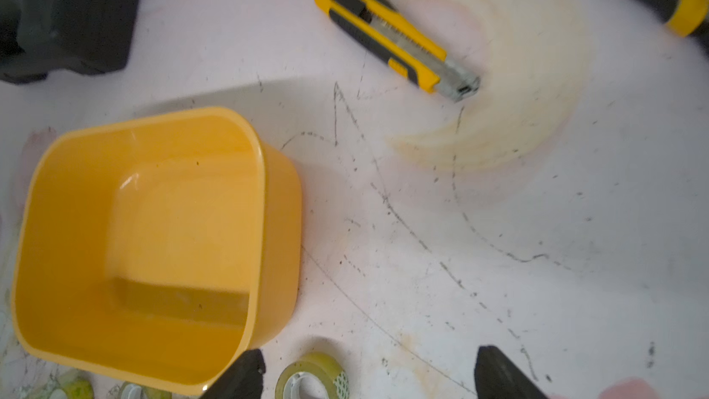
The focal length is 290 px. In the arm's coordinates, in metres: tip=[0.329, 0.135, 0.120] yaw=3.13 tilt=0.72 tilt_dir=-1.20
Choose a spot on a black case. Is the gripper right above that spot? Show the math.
Black case: pixel (48, 4)
Spot straight below the gripper: (416, 314)
Error right in the image ~ -0.344 m
Error up in the image ~ 0.263 m
Image right, in the arm's axes = (cos(yaw), sin(yaw)) = (cos(3.13), sin(3.13)) = (-1.000, 0.012)
Image up, in the arm's axes = (-sin(yaw), cos(yaw)) = (-0.012, -1.000)
Move = error right * image right + error up * image up = -0.344 * (-1.000, 0.012) + 0.263 * (-0.012, -1.000) = (0.341, -0.267) m
Goal = tip + move = (0.329, 0.135) + (0.341, -0.267) = (0.670, -0.132) m
Length of the move = sqrt(0.341**2 + (-0.267)**2) = 0.433 m
Lined up (within 0.02 m)? 0.433 >= 0.02, so no
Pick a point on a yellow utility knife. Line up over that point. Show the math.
Yellow utility knife: pixel (360, 11)
Spot straight below the gripper: (416, 314)
Error right in the image ~ -0.030 m
Error up in the image ~ 0.203 m
Image right, in the arm's axes = (cos(yaw), sin(yaw)) = (cos(3.13), sin(3.13)) = (-1.000, 0.012)
Image up, in the arm's axes = (-sin(yaw), cos(yaw)) = (-0.012, -1.000)
Move = error right * image right + error up * image up = -0.030 * (-1.000, 0.012) + 0.203 * (-0.012, -1.000) = (0.028, -0.203) m
Goal = tip + move = (0.329, 0.135) + (0.028, -0.203) = (0.357, -0.068) m
Length of the move = sqrt(0.028**2 + (-0.203)**2) = 0.205 m
Lined up before moving (within 0.02 m)? 0.205 >= 0.02, so no
